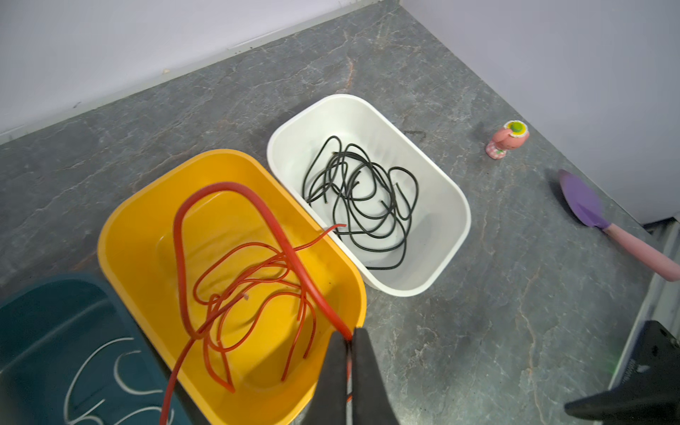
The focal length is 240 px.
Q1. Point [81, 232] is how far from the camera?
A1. roughly 27.6 centimetres

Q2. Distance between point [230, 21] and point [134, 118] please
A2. roughly 21.6 centimetres

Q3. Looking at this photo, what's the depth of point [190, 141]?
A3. roughly 34.0 centimetres

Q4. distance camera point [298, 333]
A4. roughly 26.2 centimetres

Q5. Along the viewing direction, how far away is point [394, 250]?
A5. roughly 32.5 centimetres

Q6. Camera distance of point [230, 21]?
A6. roughly 40.4 centimetres

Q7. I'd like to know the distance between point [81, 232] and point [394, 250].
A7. roughly 37.7 centimetres

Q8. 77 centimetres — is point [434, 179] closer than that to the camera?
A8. yep

